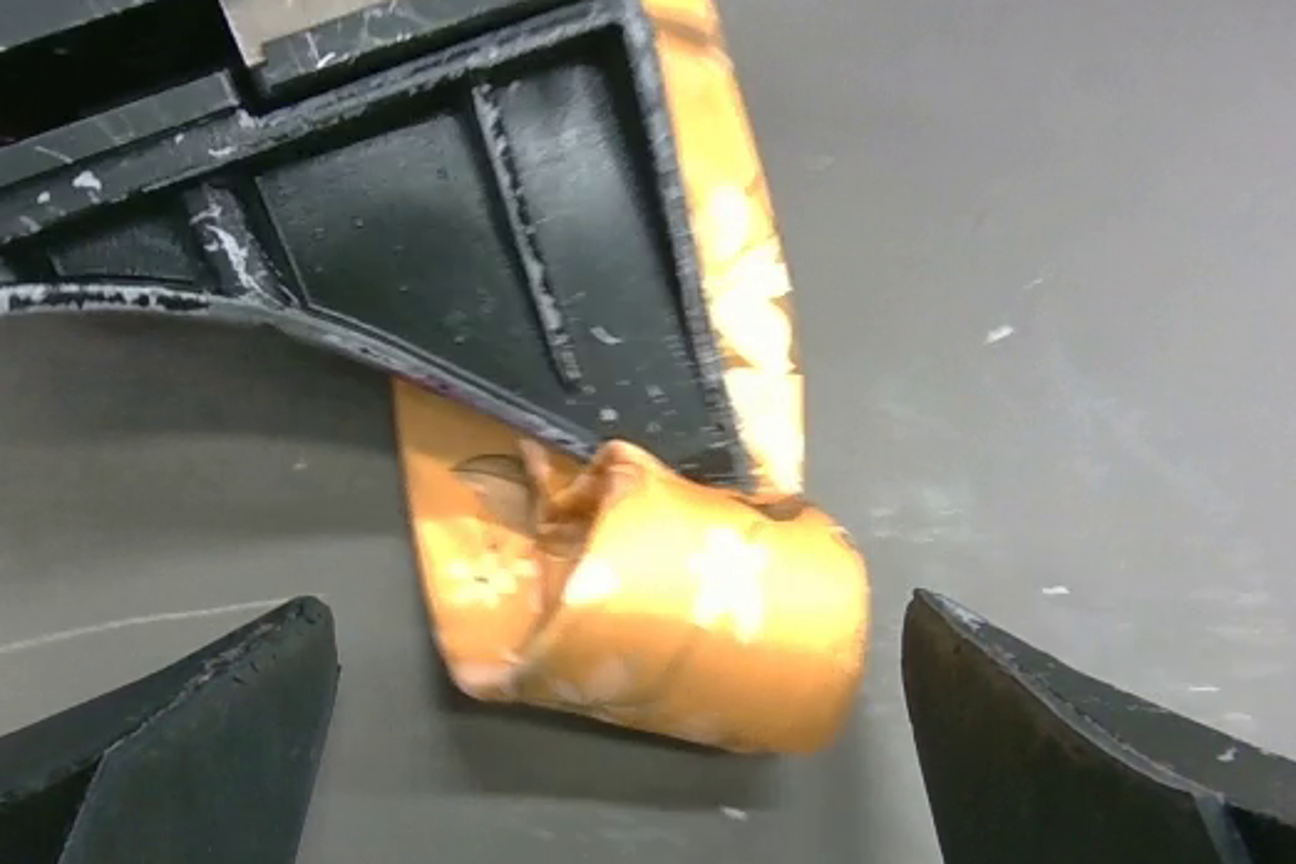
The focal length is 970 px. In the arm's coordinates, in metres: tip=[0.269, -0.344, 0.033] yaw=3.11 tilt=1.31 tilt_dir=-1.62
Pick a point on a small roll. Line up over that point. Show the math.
Small roll: pixel (671, 607)
Where the gripper would land: (614, 620)
Offset right in the image: about 0.007 m
Offset up in the image: about -0.004 m
Image right, in the arm's axes = (cos(yaw), sin(yaw)) = (cos(3.11), sin(3.11)) = (-1.000, 0.032)
Image up, in the arm's axes = (-sin(yaw), cos(yaw)) = (-0.032, -1.000)
Move = offset right * image right + offset up * image up = 0.007 * (-1.000, 0.032) + (-0.004) * (-0.032, -1.000) = (-0.007, 0.004) m
Target = tip + move = (0.269, -0.344) + (-0.007, 0.004) = (0.262, -0.340) m
Length of the move = sqrt((-0.007)^2 + 0.004^2) = 0.008 m
Lined up before moving (within 0.02 m)? 0.008 < 0.02, so yes
